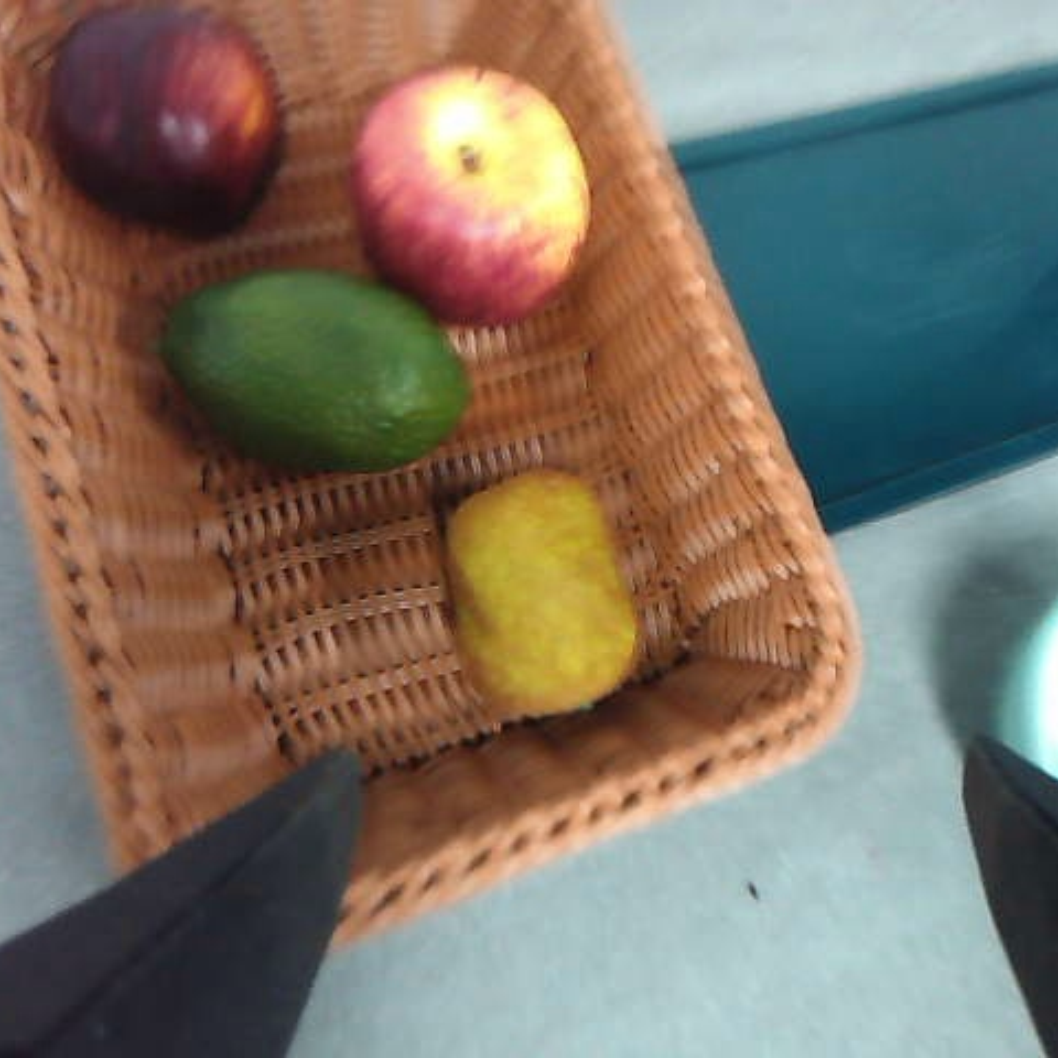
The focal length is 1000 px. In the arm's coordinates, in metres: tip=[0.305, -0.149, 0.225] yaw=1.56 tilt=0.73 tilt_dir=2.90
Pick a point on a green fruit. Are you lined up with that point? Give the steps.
Green fruit: pixel (320, 369)
Going straight down, the gripper lands at: (563, 836)
Gap right in the picture ≈ -0.070 m
Gap up in the picture ≈ 0.121 m
Picture right, in the arm's axes = (cos(yaw), sin(yaw)) = (cos(1.56), sin(1.56)) = (0.011, 1.000)
Picture up, in the arm's axes = (-sin(yaw), cos(yaw)) = (-1.000, 0.011)
Move = gap right · picture right + gap up · picture up = -0.070 · (0.011, 1.000) + 0.121 · (-1.000, 0.011) = (-0.122, -0.069) m
New position = tip + move = (0.305, -0.149) + (-0.122, -0.069) = (0.183, -0.218) m
Length of the move = √((-0.122)² + (-0.069)²) = 0.140 m
Lined up (within 0.02 m)? 0.140 ≥ 0.02, so no
